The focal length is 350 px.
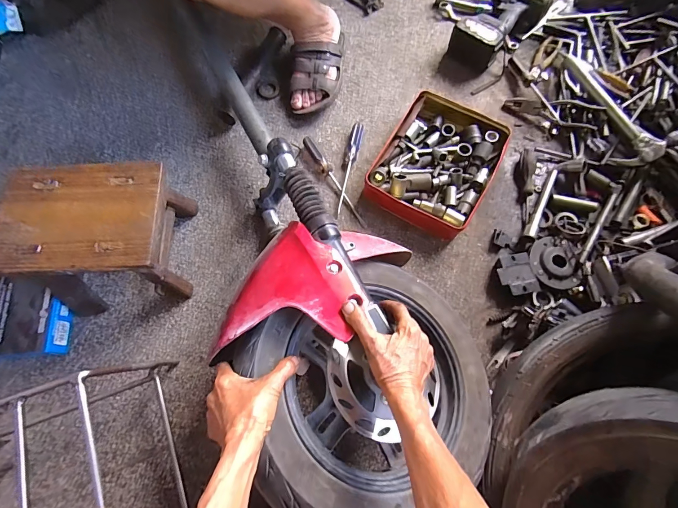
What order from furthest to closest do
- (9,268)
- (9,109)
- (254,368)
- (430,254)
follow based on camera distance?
(9,109), (430,254), (9,268), (254,368)

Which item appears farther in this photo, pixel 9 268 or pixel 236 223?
pixel 236 223

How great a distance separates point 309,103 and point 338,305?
0.507 m

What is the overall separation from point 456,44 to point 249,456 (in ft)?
2.854

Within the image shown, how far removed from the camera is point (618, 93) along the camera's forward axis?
735 mm

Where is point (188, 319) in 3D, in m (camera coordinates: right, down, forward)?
(-0.277, 0.122, 0.643)

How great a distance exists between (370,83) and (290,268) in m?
0.561

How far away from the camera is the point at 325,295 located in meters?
0.441

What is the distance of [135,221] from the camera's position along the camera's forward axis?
498mm

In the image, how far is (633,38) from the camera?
0.820m

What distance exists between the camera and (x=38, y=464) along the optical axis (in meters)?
0.564

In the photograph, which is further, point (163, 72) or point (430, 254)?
point (163, 72)

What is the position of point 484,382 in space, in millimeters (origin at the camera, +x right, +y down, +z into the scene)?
(220, 195, 528)

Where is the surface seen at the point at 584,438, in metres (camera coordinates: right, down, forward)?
(0.270, 0.203, 0.382)

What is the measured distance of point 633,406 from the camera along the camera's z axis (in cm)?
36.5

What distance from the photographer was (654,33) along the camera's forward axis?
2.502 ft

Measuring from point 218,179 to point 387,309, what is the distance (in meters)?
0.473

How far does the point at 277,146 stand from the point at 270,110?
0.279 m

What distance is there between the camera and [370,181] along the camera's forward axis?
2.245 ft

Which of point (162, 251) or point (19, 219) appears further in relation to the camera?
point (162, 251)

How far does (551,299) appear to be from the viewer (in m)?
0.645

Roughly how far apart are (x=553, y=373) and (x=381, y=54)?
76.1cm

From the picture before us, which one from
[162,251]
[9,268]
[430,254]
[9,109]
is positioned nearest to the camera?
[9,268]
